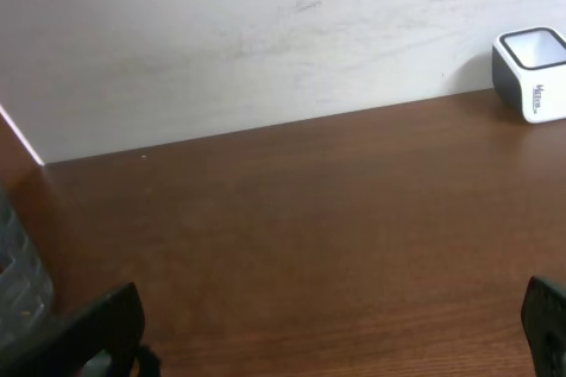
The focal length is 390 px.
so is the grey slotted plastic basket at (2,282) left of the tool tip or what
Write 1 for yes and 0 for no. 1
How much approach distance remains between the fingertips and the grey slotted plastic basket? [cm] Looks like 13.1 centimetres.
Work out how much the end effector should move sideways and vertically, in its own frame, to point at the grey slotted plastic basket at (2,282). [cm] The gripper should go 23.1 centimetres left and 11.9 centimetres down.
